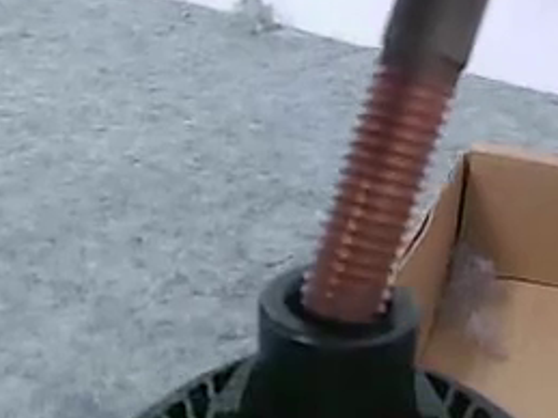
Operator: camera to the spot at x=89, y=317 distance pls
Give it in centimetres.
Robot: The spot at x=89, y=317 sits about 27.8 centimetres away.
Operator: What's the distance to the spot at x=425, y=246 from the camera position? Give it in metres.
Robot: About 0.255 metres.
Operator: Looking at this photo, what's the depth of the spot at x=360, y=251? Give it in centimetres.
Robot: About 9.9 centimetres.
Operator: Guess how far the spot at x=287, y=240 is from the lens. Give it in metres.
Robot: Its depth is about 0.318 metres.
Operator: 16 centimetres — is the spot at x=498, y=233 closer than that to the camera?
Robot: no
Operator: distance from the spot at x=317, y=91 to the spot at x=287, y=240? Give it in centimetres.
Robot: That's roughly 13.9 centimetres.
